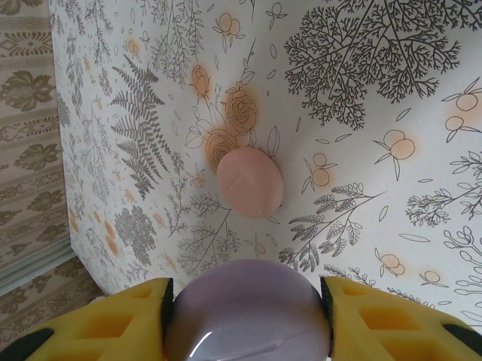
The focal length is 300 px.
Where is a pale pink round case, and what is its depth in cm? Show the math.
Location: (251, 182)
Endpoints: (233, 150), (270, 215)
Span in the image = sqrt((270 - 233)^2 + (215 - 150)^2) = 75 px
True span: about 4.8 cm
Distance = focal length * true span / span in the image = 300 * 4.8 / 75 = 19.2 cm
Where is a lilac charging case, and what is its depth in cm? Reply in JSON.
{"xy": [247, 312], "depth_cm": 7.4}
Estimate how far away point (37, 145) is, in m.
0.484
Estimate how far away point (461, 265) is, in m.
0.139
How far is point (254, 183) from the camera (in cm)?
18.0
